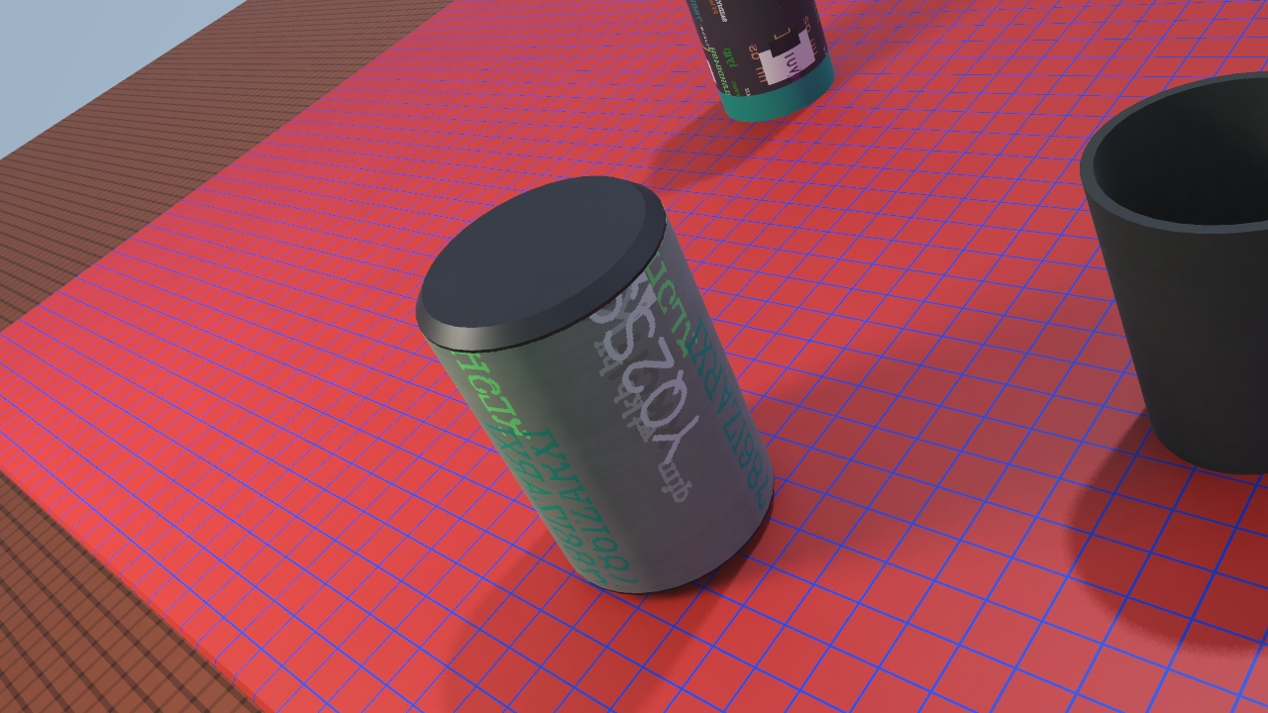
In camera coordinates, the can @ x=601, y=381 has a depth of 265 mm.
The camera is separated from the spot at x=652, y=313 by 265 mm.
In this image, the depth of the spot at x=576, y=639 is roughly 318 mm.
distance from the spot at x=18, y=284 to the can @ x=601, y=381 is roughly 3058 mm
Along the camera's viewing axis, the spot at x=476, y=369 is 266 mm out.
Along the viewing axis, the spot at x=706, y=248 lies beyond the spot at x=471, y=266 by 171 mm.
